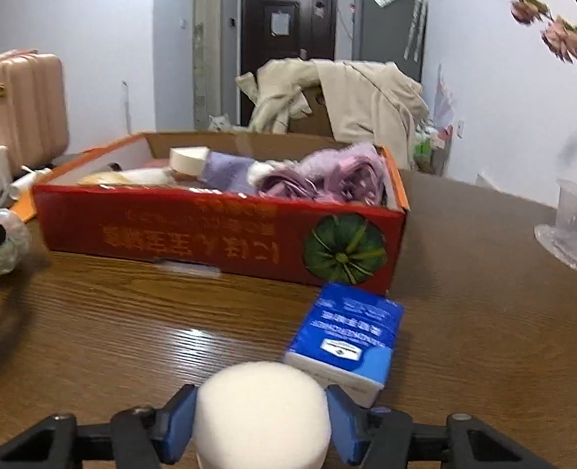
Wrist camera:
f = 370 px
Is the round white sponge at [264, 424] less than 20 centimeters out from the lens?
Yes.

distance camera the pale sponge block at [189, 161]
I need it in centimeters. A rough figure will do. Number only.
37

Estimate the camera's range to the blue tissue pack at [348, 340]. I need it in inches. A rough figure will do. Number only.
7

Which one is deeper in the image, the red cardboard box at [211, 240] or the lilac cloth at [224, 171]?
lilac cloth

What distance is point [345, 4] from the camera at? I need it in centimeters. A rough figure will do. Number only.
390

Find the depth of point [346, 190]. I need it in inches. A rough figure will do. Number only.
14

